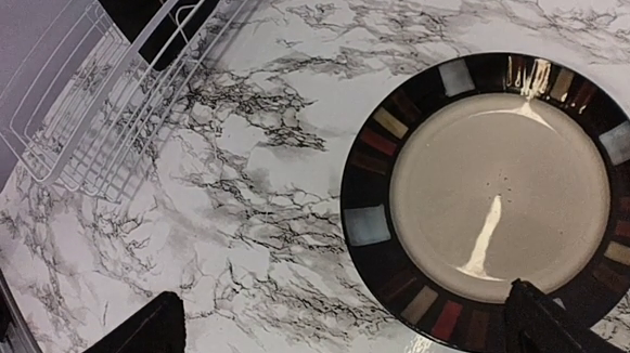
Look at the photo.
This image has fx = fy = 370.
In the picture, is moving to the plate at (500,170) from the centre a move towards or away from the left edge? away from
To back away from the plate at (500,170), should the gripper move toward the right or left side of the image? left
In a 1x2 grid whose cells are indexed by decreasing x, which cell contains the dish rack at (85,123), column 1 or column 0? column 1
